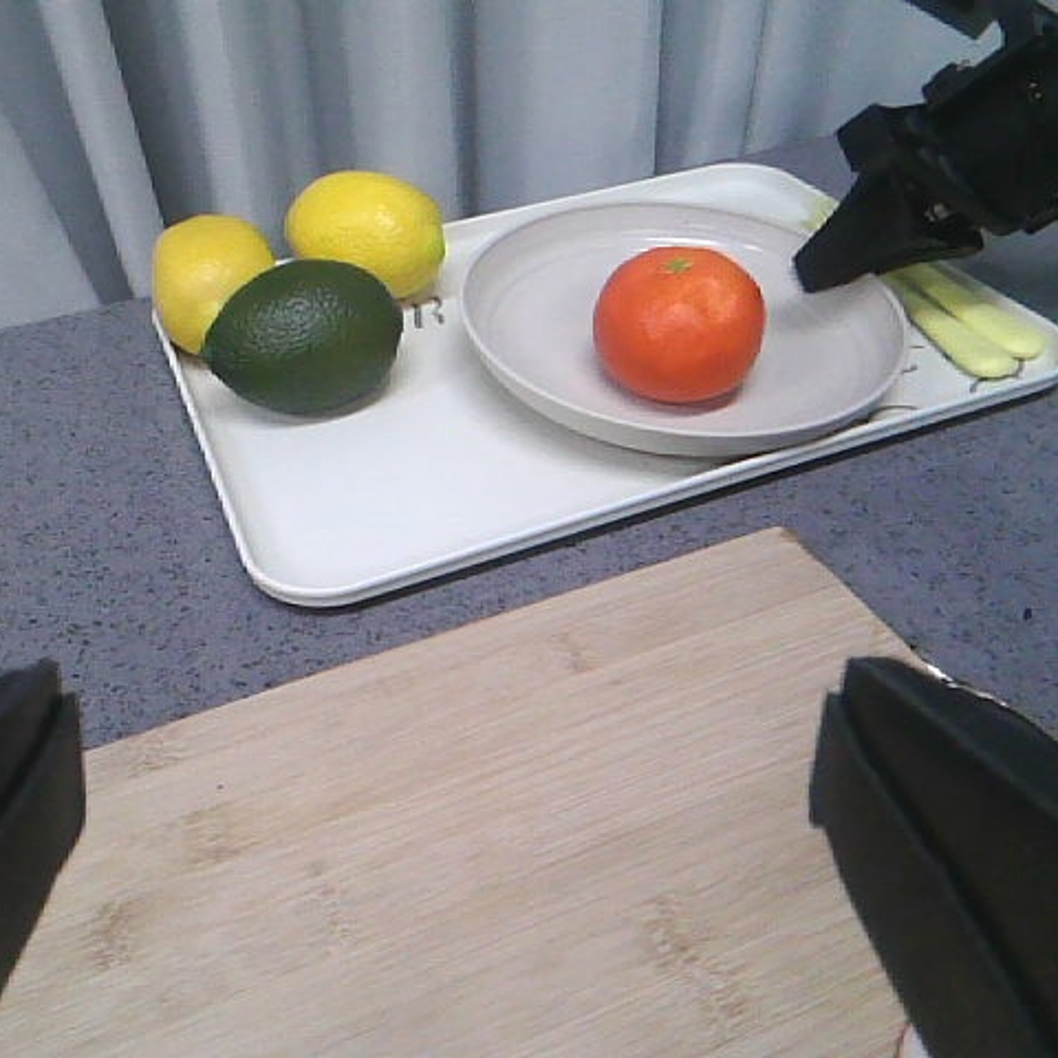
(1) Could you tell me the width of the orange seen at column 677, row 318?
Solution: Somewhere near 6.9 centimeters.
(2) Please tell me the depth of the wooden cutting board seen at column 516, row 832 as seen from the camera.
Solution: The camera is 29.8 centimeters from the wooden cutting board seen at column 516, row 832.
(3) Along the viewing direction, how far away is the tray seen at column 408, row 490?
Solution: 43.7 centimeters or so.
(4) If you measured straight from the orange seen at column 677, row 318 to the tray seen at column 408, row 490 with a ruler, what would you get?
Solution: Approximately 12.7 centimeters.
